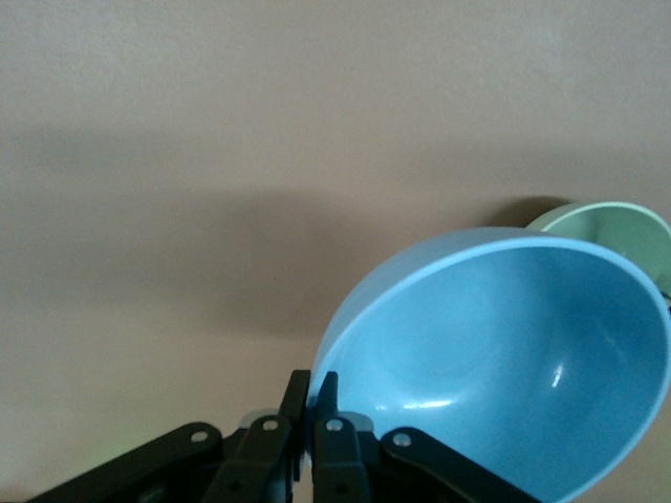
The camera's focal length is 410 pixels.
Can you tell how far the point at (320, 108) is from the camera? roughly 12.4 in
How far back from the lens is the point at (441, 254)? roughly 4.8 in
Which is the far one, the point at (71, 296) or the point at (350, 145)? the point at (71, 296)
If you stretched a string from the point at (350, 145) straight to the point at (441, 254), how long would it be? roughly 8.8 in
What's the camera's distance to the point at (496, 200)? roughly 13.5 in
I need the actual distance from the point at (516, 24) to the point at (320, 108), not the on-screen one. roughly 6.1 in
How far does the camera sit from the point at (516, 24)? roughly 11.6 in
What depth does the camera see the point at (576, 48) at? roughly 11.8 in
